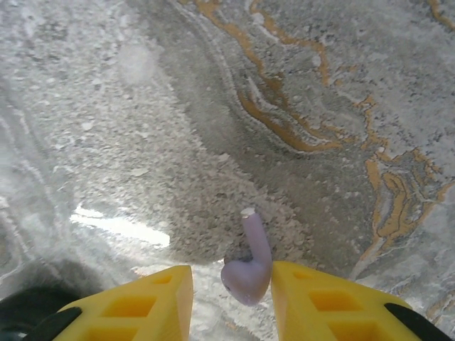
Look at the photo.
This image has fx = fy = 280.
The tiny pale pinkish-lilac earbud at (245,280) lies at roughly 0.09 m from the camera.
